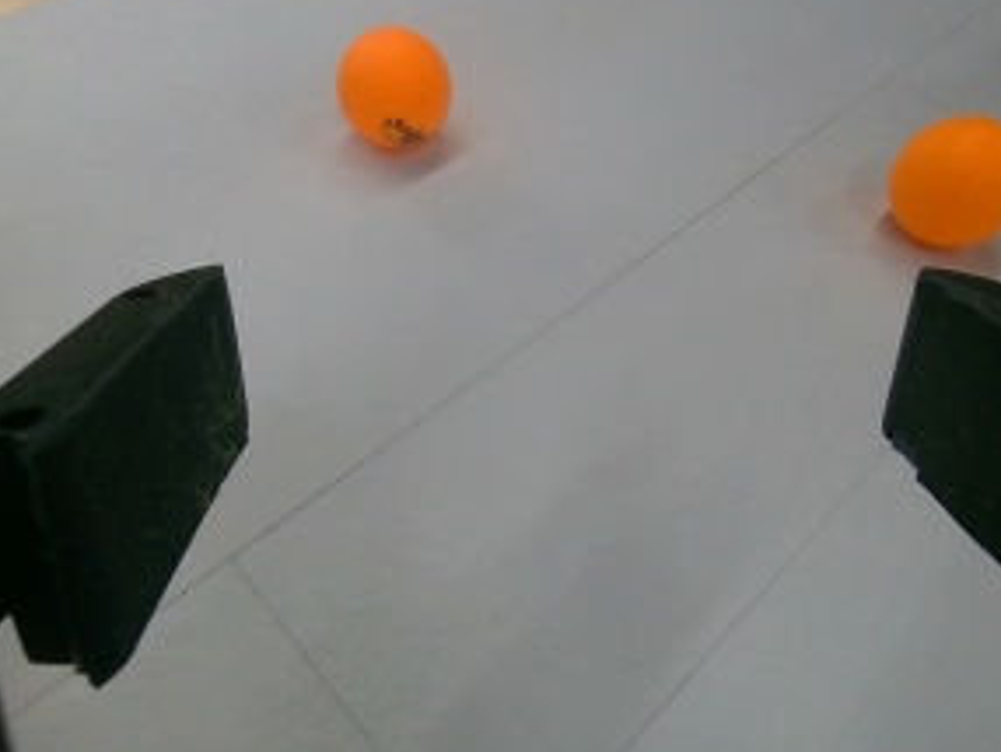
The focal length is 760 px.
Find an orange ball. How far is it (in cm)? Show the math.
Pixel: (964, 173)
Edge pixels: (962, 117), (962, 246)
Apparent size = 246 − 117 = 129 px
Real size ≈ 3.9 cm
Depth = focal length × real size ÷ apparent size = 760 × 3.9 ÷ 129 = 23.0 cm
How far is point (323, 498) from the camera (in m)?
0.19
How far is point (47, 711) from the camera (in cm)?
15.7
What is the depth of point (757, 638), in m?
0.17
